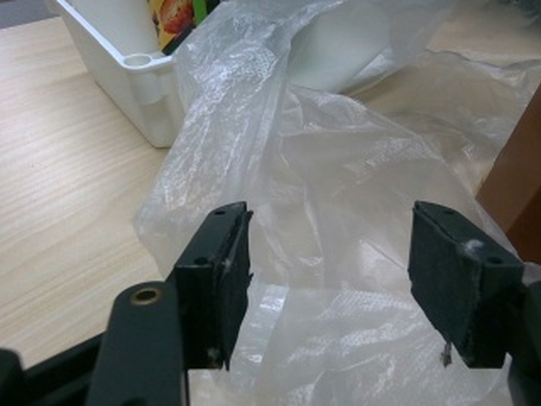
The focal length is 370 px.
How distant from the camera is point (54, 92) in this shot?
348 millimetres

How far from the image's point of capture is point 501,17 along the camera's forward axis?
0.48 metres

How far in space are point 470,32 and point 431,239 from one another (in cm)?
47.4

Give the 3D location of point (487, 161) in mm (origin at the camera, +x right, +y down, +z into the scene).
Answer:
(162, -31, 260)

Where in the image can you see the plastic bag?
[340,170]

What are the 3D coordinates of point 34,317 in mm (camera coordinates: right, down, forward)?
(-123, 60, 202)

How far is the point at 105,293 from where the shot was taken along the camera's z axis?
210 mm

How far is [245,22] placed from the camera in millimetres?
149

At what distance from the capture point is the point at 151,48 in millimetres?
389

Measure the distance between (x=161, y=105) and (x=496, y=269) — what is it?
0.23 metres

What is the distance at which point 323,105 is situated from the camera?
156mm

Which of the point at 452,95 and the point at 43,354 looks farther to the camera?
the point at 452,95

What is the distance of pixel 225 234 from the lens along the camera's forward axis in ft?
0.27

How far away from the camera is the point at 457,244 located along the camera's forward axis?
7.3 cm

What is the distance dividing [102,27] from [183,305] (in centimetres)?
36.9

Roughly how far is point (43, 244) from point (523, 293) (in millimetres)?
250

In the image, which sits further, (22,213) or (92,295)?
(22,213)

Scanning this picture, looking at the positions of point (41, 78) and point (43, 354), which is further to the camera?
point (41, 78)
